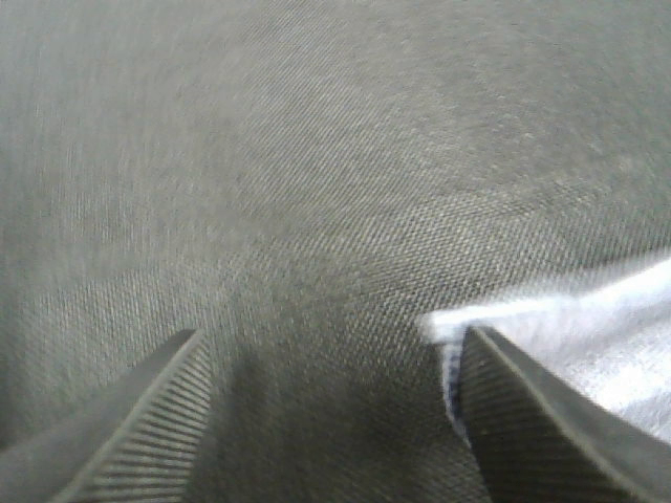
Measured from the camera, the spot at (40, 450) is 7.0 cm away.
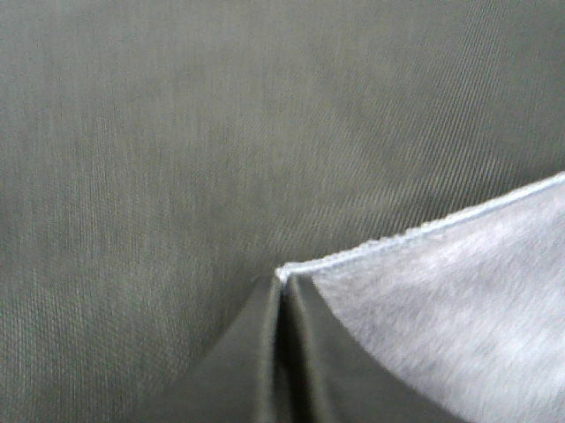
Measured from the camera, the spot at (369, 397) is 6.5 cm away.
